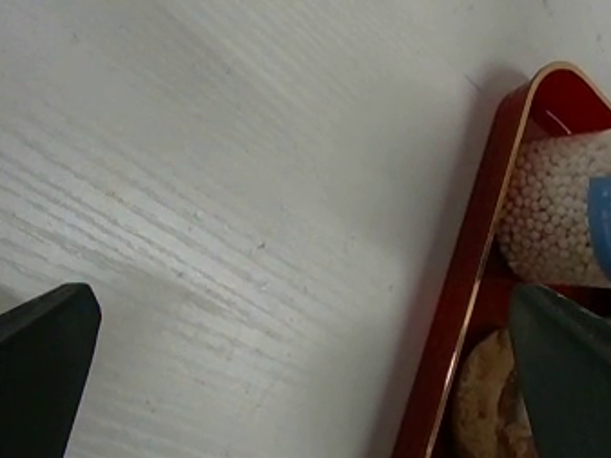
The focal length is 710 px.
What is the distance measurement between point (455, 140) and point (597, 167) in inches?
2.03

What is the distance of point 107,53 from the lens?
182 millimetres

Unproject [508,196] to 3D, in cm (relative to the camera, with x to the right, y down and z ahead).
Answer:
(7.7, -1.2, 26.5)

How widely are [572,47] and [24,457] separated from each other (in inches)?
11.15

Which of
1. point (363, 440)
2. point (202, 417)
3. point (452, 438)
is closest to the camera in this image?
point (202, 417)

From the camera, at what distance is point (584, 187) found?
9.45 inches

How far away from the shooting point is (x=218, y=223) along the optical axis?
7.90 inches

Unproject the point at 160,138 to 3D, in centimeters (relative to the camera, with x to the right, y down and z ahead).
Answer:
(-3.9, -2.4, 19.0)

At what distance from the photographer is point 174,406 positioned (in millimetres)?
191

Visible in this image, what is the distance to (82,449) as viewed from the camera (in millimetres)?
176

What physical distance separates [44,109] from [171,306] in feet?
0.20

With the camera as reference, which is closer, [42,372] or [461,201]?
[42,372]

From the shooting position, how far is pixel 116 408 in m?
0.18

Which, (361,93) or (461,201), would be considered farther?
(461,201)

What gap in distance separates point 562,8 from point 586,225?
122mm

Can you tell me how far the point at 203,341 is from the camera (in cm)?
19.7

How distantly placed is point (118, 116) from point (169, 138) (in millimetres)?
15

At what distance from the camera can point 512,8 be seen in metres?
0.29

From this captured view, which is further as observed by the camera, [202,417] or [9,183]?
[202,417]

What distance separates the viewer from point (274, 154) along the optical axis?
0.21m

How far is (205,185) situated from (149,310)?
0.124ft

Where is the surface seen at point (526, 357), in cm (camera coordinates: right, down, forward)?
(4.3, 2.5, 13.6)

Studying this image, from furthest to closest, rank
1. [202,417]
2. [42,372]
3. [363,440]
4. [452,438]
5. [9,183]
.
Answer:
[452,438] → [363,440] → [202,417] → [9,183] → [42,372]
